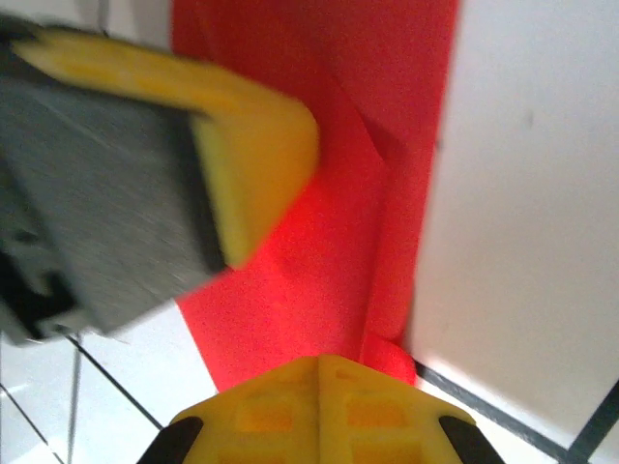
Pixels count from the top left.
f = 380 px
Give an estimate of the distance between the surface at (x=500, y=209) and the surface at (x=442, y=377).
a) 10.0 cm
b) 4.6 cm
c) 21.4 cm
b) 4.6 cm
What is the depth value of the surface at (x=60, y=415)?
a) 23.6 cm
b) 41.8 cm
a) 23.6 cm
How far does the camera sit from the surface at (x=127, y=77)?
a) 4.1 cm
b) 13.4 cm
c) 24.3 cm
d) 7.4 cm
d) 7.4 cm
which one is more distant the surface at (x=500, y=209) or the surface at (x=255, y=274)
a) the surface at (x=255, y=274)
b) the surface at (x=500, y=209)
a) the surface at (x=255, y=274)
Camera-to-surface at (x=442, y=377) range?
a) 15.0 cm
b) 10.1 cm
b) 10.1 cm
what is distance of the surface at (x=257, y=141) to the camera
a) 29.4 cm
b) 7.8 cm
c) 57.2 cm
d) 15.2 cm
b) 7.8 cm
